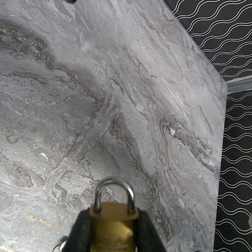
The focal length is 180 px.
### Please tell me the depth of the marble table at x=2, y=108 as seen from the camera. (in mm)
234 mm

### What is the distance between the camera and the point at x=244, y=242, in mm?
571 mm

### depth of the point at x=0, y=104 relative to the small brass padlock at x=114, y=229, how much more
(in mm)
151 mm

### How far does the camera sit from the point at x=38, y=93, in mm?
266 mm

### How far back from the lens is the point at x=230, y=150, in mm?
707 mm

